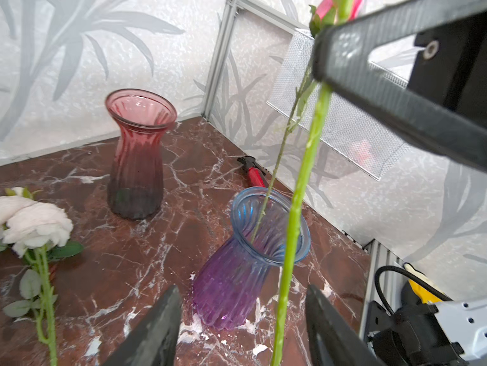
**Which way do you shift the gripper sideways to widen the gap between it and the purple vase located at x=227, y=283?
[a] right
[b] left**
a

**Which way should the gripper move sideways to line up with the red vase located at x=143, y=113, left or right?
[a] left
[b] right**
a

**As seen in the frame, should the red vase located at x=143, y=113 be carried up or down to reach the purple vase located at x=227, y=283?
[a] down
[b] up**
a

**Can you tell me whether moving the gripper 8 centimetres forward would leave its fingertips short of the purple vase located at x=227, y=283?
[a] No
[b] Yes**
b

